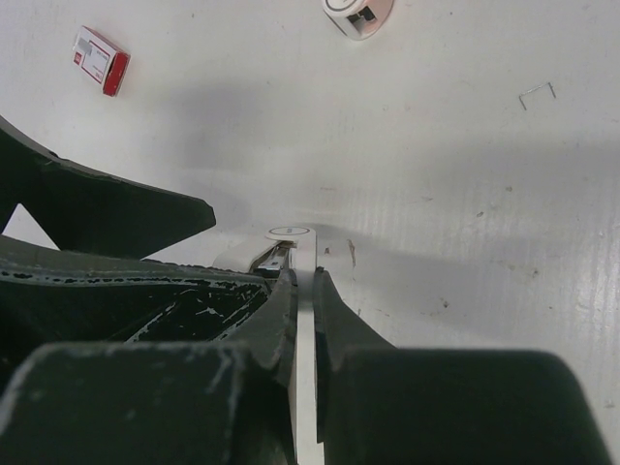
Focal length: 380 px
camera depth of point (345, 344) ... 7.9 centimetres
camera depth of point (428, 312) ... 19.2 centimetres
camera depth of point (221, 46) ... 26.8 centimetres
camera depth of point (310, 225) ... 22.8 centimetres
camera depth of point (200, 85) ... 27.9 centimetres
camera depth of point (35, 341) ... 10.6 centimetres
